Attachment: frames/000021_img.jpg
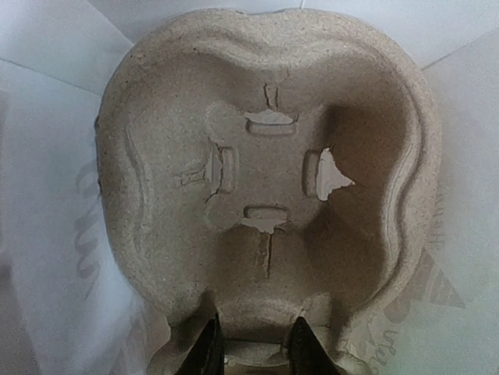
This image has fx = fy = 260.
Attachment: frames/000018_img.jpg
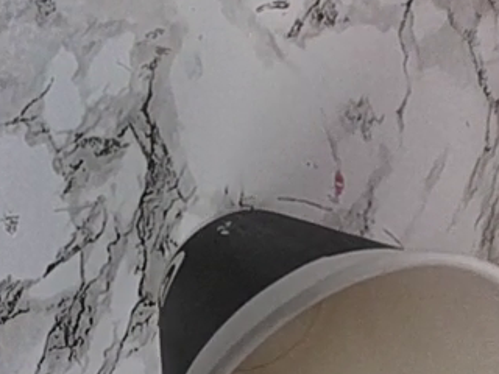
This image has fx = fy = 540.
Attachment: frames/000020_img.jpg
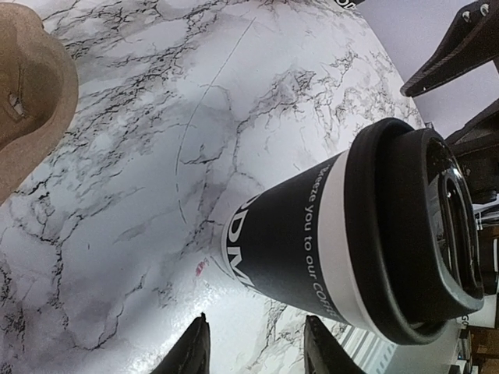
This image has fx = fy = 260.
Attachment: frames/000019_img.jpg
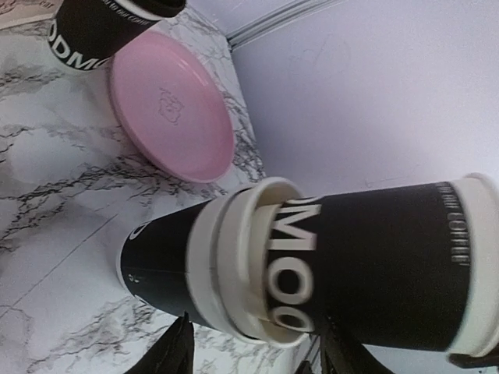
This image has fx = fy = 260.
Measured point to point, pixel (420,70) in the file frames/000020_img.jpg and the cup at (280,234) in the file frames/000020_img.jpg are 10.2 cm apart.
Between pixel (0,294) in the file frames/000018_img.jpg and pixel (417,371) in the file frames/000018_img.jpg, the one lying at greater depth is pixel (0,294) in the file frames/000018_img.jpg.
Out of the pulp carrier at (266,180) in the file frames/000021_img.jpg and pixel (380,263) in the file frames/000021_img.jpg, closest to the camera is pixel (380,263) in the file frames/000021_img.jpg.
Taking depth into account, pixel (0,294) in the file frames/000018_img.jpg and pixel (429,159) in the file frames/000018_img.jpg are 17.4 cm apart.
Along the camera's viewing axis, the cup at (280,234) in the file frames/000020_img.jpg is 10.3 cm out.
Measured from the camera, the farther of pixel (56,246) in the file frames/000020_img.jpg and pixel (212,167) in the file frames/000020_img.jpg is pixel (212,167) in the file frames/000020_img.jpg.
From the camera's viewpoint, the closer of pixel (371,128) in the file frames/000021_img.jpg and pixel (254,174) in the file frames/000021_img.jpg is pixel (371,128) in the file frames/000021_img.jpg.
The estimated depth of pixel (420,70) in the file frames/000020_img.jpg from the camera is 10.0 cm.
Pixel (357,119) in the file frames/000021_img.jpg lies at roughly 8.0 cm from the camera.
